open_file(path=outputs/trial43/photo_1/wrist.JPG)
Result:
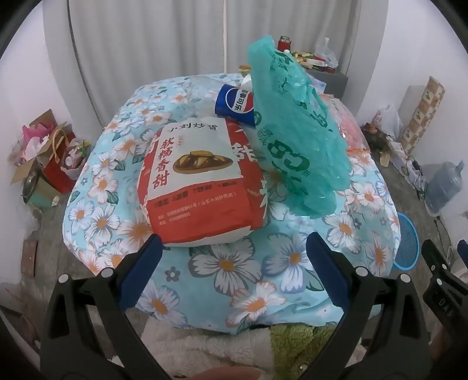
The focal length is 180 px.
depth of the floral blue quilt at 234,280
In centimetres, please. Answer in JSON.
{"estimate_cm": 16.2}

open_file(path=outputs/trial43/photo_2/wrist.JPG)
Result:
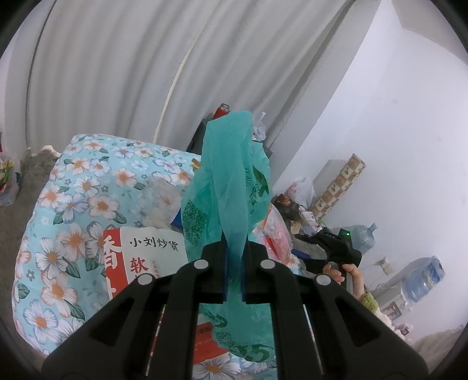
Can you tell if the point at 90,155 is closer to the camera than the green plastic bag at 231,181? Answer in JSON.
{"estimate": false}

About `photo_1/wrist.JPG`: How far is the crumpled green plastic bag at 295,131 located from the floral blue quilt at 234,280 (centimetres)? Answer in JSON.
{"estimate_cm": 14.9}

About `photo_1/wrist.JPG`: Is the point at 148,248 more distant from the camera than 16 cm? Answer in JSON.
{"estimate": false}

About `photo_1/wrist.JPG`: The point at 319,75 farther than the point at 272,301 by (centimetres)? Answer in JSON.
{"estimate_cm": 75.2}

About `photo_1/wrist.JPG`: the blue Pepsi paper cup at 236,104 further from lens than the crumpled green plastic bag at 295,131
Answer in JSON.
{"estimate": true}

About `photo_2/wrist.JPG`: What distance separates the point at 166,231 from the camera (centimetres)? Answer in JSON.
{"estimate_cm": 27.8}

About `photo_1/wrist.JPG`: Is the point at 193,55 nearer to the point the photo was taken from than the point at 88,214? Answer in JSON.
{"estimate": false}

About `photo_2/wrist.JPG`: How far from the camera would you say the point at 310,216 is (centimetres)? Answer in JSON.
{"estimate_cm": 150.6}

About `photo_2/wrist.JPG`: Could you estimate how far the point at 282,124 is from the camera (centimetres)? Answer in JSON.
{"estimate_cm": 150.7}

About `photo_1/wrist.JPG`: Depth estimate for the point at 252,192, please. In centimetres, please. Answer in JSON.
{"estimate_cm": 17.5}

